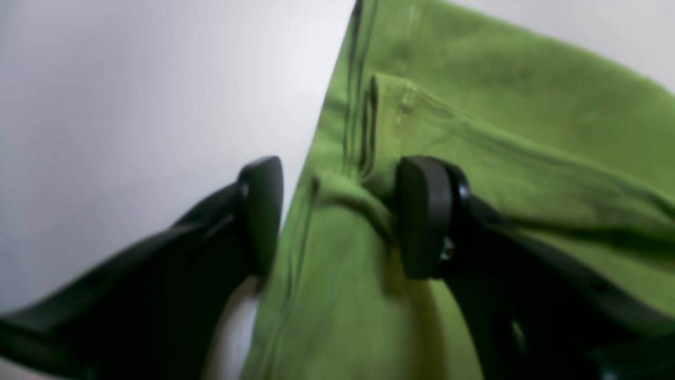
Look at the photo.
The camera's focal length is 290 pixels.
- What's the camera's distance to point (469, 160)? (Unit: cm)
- Approx. 13.1 centimetres.
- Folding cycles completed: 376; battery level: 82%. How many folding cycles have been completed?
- A total of 376 folding cycles have been completed.
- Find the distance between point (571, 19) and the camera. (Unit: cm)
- Approx. 15.5 centimetres.
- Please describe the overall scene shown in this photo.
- A green piece of fabric with folds lies on a plain, pale surface. Two dark gripper fingers reach in from the lower part of the view, with their tips at the fabric.
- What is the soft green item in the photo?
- A piece of fabric.
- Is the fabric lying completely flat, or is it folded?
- It is folded.
